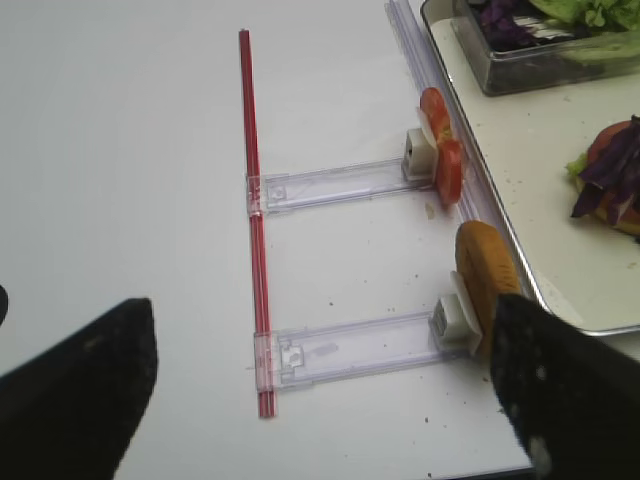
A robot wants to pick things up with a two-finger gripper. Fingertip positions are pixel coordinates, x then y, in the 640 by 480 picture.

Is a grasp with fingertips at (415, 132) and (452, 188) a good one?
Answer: No

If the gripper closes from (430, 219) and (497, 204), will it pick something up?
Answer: No

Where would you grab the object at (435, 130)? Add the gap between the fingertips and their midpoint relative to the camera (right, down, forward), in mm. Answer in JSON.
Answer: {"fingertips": [[386, 156], [469, 137]], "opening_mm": 67, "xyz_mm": [84, -55, 382]}

